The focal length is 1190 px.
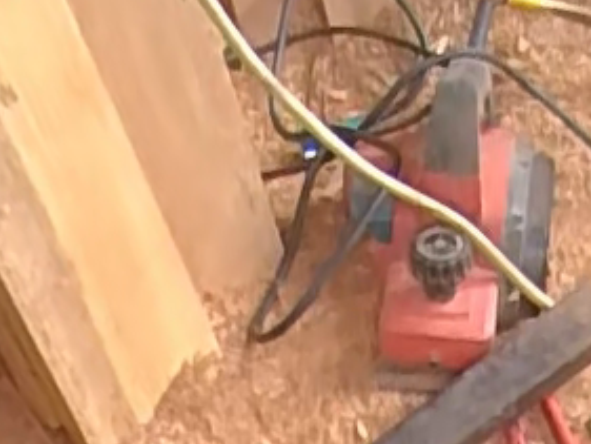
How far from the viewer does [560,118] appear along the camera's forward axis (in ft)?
3.203

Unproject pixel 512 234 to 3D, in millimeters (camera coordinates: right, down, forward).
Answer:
(157, 9, 852)

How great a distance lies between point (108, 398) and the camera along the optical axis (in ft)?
2.573

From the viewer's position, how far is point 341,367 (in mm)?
840

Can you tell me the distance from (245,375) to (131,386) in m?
0.078

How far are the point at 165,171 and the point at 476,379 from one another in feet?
0.824

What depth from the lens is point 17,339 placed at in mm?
759

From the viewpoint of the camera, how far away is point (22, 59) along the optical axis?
714 millimetres

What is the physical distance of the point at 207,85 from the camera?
2.697 feet

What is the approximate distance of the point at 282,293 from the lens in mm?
877

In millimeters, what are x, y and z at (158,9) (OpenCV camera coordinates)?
(-84, -134, 769)

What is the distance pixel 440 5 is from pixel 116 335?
497 mm

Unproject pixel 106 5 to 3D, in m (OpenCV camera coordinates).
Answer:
(-0.115, -0.134, 0.759)

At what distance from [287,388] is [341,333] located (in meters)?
0.069

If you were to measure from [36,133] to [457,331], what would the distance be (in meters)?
0.301

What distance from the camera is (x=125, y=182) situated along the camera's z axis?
773 millimetres

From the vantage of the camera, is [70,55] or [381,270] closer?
[70,55]

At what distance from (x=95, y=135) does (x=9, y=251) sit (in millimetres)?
87

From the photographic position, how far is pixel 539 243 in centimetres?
86.3
